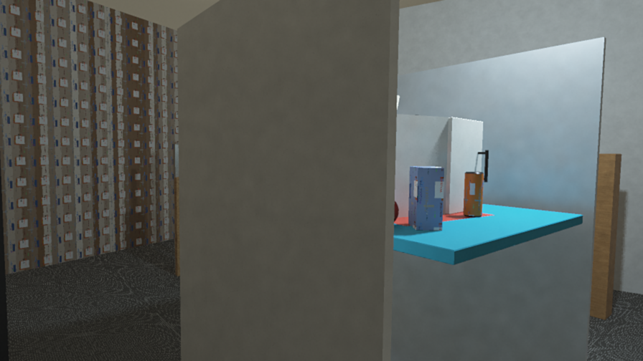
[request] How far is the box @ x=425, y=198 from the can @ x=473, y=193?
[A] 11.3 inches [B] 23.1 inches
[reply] [A] 11.3 inches
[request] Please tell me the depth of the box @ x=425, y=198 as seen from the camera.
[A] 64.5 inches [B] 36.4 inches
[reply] [B] 36.4 inches
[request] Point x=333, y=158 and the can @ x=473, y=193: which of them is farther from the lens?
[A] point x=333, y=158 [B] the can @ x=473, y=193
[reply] [B] the can @ x=473, y=193
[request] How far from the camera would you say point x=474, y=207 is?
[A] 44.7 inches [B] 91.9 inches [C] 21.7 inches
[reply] [A] 44.7 inches
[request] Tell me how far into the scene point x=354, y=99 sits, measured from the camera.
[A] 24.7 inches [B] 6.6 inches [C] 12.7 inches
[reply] [A] 24.7 inches
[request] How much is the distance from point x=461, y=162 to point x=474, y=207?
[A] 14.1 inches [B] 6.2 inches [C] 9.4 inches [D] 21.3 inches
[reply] [B] 6.2 inches
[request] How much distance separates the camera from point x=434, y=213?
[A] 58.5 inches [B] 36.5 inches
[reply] [B] 36.5 inches
